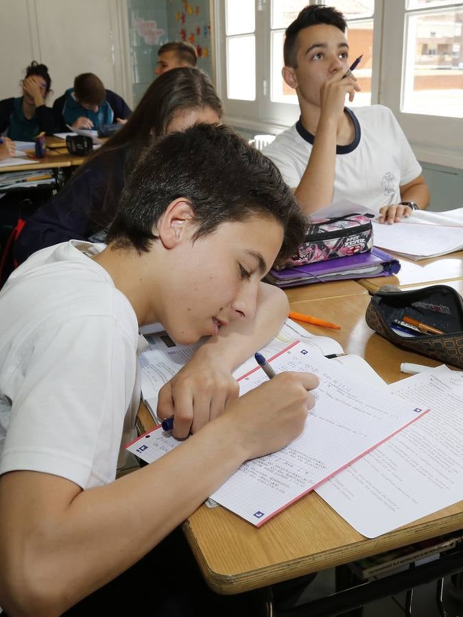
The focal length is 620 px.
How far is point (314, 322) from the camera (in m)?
1.247
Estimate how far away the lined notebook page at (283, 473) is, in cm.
81.7
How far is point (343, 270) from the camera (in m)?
1.501
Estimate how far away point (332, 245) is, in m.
1.511
